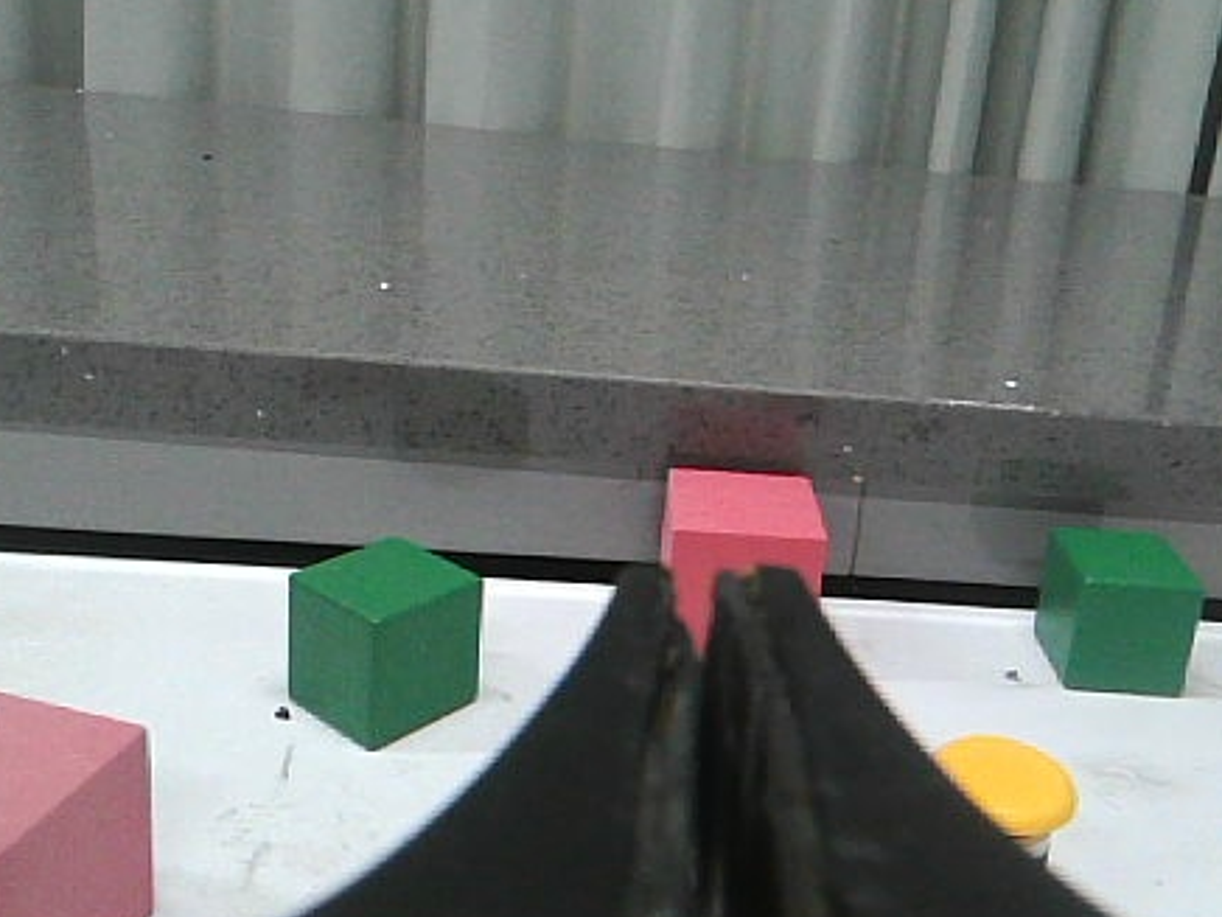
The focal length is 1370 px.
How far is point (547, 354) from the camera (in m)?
0.59
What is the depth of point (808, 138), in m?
1.19
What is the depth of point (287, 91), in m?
1.16
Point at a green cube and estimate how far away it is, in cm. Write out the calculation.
Pixel: (382, 618)
Endpoints: (385, 539), (385, 744)
Apparent size = 744 - 539 = 205 px
Real size ≈ 7.2 cm
Distance from the camera = focal length · real size / apparent size = 1370 · 7.2 / 205 = 48.1 cm
